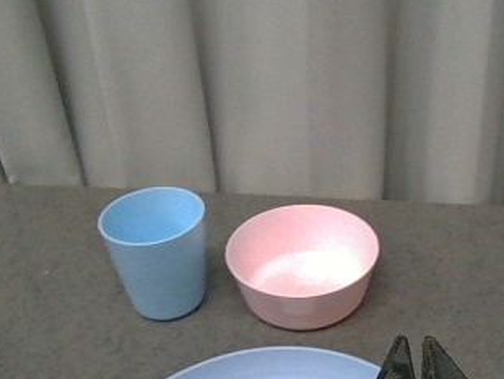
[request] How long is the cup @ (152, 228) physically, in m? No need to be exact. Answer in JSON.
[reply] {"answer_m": 0.10}
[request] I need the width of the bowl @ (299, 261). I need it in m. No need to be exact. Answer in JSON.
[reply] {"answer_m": 0.11}
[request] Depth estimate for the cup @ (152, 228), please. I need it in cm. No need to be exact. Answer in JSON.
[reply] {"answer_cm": 51}
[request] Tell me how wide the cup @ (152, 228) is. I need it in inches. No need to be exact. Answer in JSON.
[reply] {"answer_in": 3}
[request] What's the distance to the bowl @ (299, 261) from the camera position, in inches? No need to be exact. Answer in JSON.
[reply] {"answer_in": 22}
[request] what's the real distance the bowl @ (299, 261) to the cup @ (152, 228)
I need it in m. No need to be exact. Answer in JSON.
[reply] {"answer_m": 0.13}
